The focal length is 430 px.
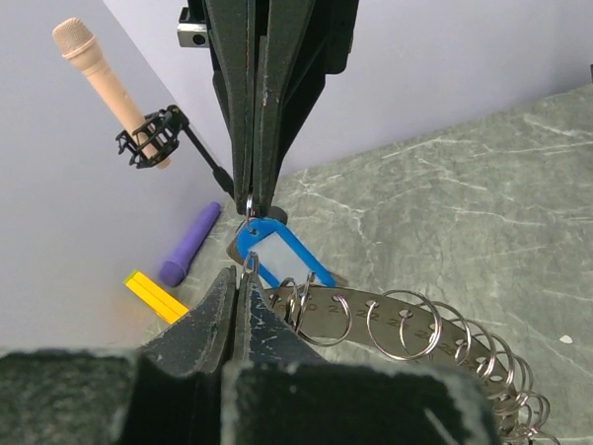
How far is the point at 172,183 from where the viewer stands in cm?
87.5

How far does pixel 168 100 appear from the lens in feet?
2.969

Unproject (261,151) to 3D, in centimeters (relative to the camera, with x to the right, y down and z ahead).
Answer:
(-1.2, -2.5, 14.8)

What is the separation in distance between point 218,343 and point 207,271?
2.395 ft

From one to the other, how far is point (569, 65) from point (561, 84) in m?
0.030

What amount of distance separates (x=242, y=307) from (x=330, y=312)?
0.178 feet

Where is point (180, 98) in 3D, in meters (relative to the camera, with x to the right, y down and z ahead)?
(-0.257, -0.272, 0.919)

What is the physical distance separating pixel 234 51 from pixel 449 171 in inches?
22.59

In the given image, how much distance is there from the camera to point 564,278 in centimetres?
44.2

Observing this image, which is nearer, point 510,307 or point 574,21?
point 510,307

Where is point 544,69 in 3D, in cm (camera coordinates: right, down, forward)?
(37.9, -23.5, 69.0)

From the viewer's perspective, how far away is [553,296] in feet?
1.426

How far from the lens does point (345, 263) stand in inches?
24.30

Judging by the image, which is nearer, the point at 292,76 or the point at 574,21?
the point at 292,76

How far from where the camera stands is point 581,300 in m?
0.418

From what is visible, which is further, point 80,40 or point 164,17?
point 164,17

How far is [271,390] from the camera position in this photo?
0.105 ft

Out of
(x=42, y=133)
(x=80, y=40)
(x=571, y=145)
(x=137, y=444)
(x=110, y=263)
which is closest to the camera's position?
(x=137, y=444)

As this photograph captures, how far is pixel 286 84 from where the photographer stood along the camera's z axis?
0.147 meters

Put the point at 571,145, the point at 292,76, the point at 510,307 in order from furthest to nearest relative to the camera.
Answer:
the point at 571,145 > the point at 510,307 > the point at 292,76

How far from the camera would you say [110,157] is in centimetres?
75.9

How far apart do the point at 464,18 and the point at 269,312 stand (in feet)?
2.302

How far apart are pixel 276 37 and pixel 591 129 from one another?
583 mm
